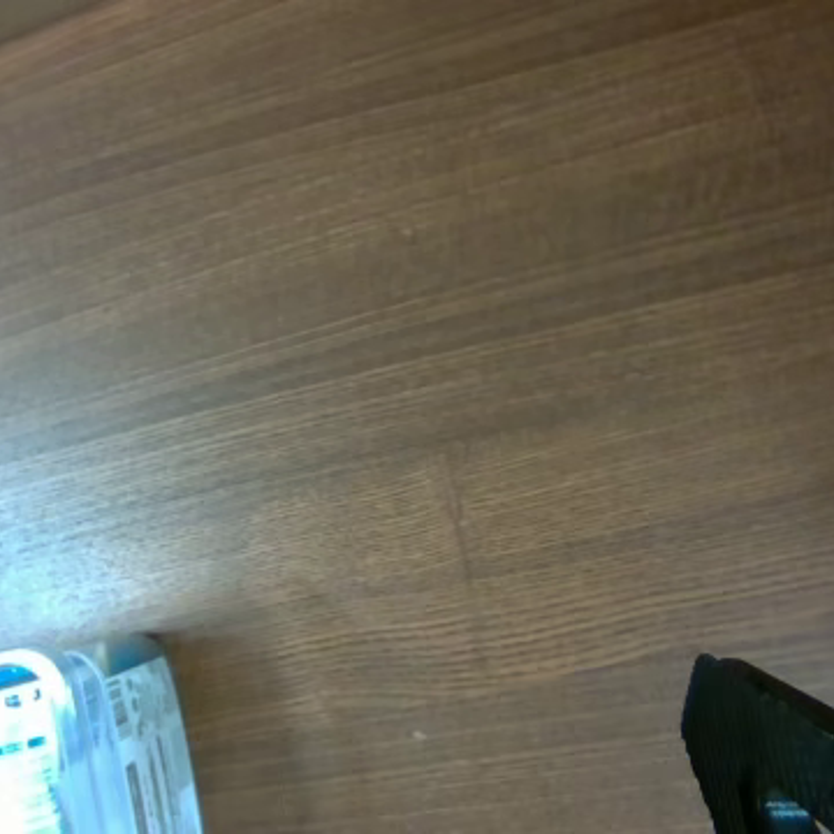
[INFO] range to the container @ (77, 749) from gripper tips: 22 cm.
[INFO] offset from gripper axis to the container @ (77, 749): Left: 10 cm / down: 15 cm.
